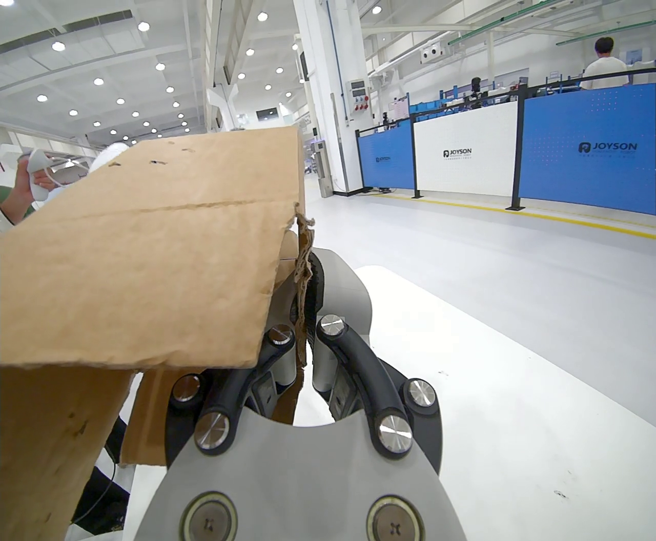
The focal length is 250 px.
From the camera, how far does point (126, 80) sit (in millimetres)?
4400

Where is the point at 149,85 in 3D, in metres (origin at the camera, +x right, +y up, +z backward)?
(-3.385, 3.672, -4.802)

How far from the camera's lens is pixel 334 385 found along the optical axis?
9.0 cm

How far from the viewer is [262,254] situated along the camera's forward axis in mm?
66

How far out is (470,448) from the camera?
27.6 cm

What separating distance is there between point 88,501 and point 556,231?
3.006 meters

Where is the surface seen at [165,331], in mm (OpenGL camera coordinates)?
(-33, -14, -54)

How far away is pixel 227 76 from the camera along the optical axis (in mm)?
4950

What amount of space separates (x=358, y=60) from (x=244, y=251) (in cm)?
440.5

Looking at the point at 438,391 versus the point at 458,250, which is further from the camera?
the point at 458,250

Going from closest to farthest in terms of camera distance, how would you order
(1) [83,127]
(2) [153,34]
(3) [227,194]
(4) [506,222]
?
(3) [227,194] < (4) [506,222] < (2) [153,34] < (1) [83,127]

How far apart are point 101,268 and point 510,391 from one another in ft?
1.421

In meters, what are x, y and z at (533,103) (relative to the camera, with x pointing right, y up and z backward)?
(1.852, 1.428, -1.993)

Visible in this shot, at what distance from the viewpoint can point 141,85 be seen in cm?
470.7

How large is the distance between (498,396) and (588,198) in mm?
2701

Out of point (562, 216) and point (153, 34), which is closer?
point (562, 216)

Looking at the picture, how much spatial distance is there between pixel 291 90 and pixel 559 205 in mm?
5255

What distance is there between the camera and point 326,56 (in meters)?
3.215

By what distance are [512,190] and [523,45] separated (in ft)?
11.029

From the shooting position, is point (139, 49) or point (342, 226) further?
point (139, 49)

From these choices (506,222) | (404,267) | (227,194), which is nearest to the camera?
(227,194)

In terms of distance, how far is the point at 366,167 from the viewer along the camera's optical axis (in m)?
4.161

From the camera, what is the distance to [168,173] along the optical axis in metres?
0.097
